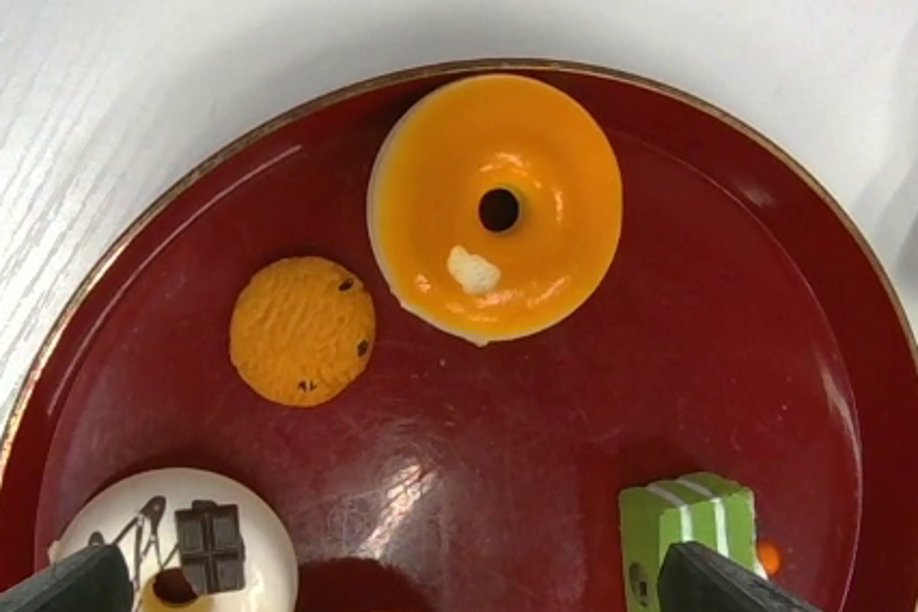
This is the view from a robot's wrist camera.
- The dark red tray at pixel (729, 367) never gets reached by a sideways scan starting at the image centre if the scan goes which way, left or right?
= left
- Of the two sideways gaps around the dark red tray at pixel (729, 367), is the gap to the left border the larger one?
= yes
